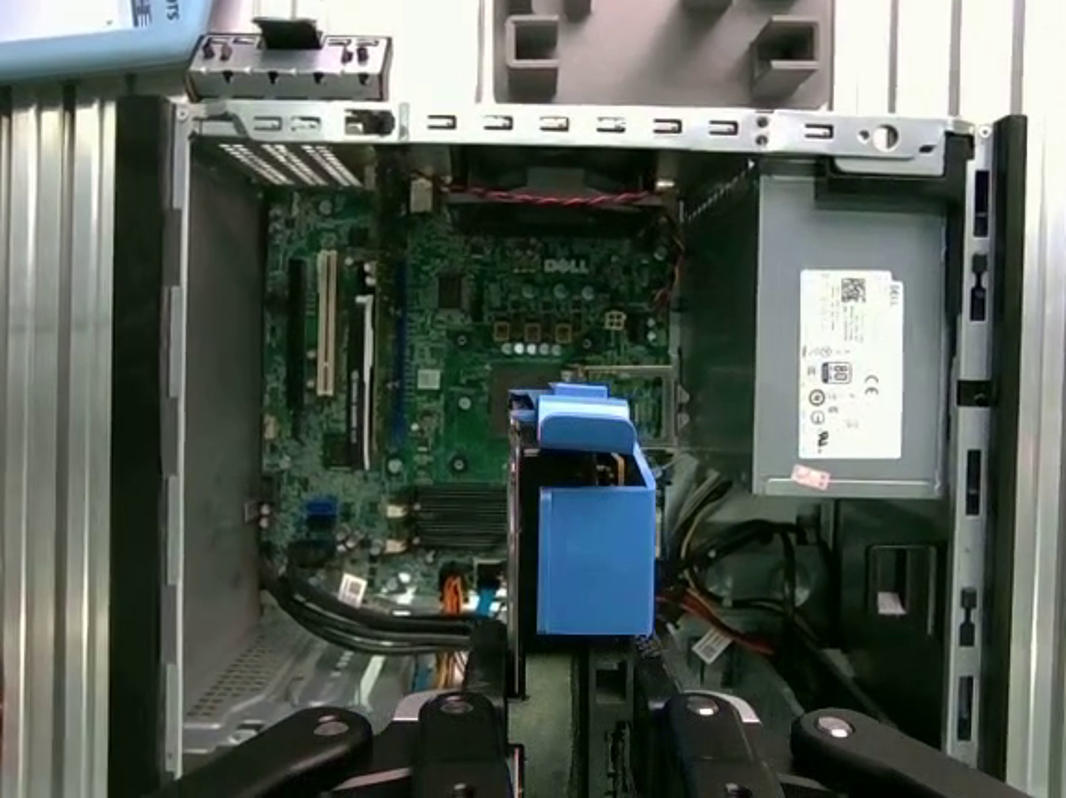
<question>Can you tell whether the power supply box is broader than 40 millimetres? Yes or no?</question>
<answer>yes</answer>
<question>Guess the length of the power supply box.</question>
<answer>about 123 millimetres</answer>
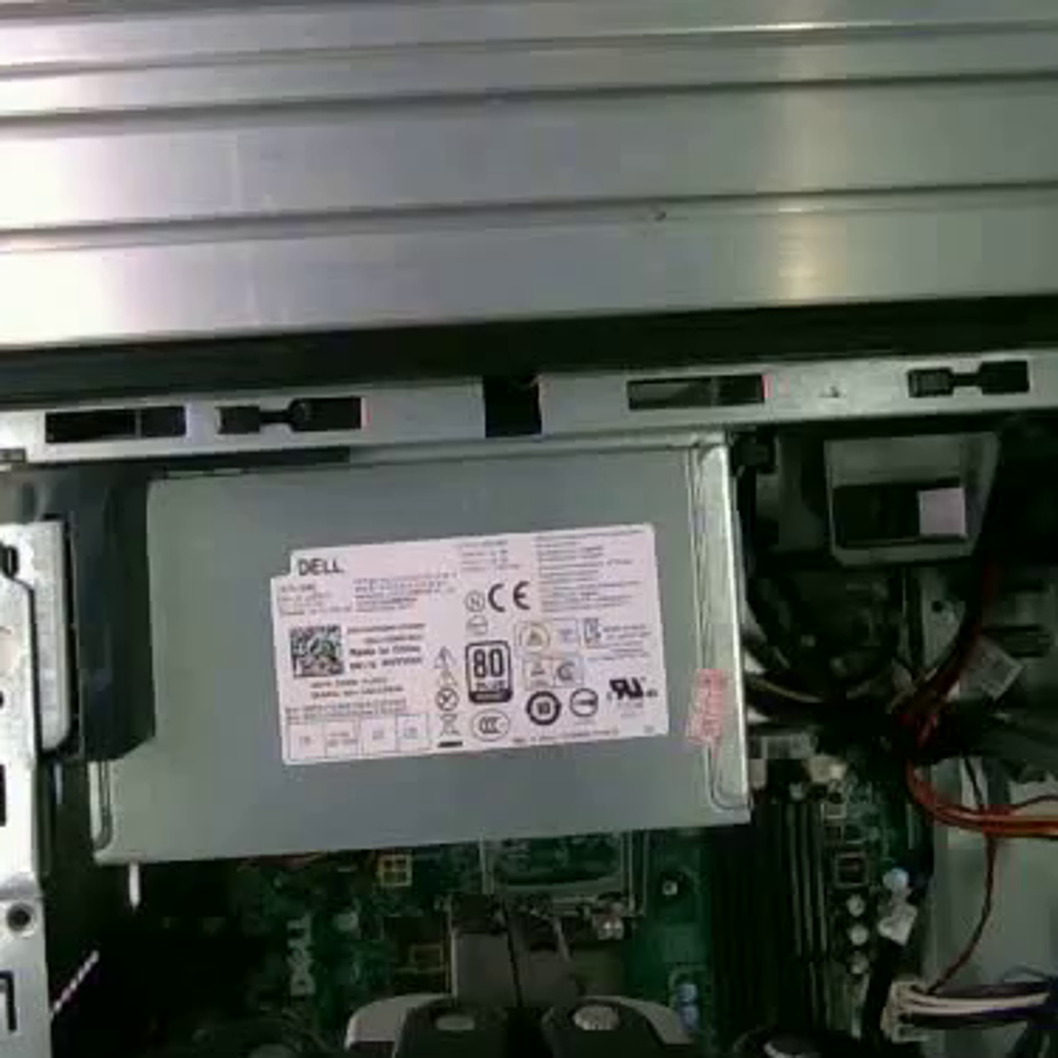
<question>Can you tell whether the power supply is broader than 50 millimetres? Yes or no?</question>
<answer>yes</answer>
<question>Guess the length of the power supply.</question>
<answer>about 117 millimetres</answer>
